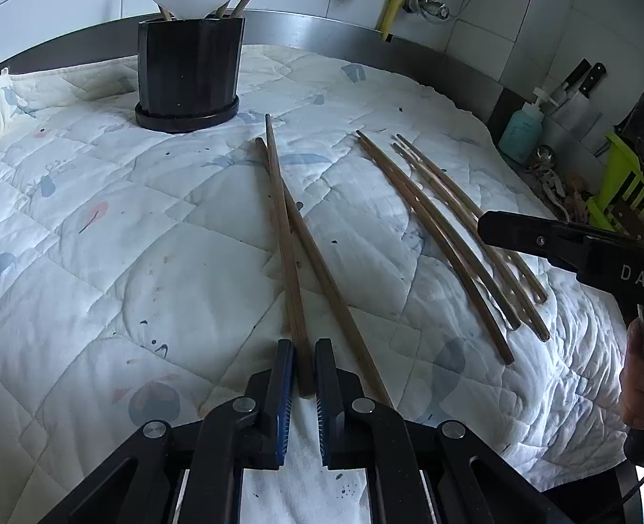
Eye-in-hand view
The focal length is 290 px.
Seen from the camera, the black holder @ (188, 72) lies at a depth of 20 centimetres.
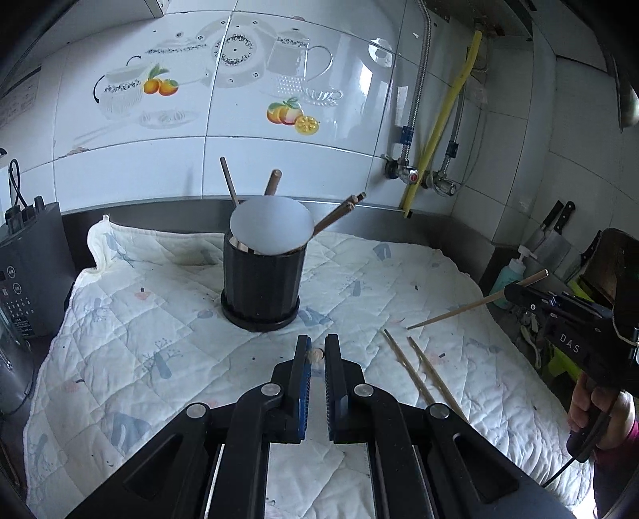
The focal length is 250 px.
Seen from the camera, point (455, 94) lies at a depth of 35 centimetres.
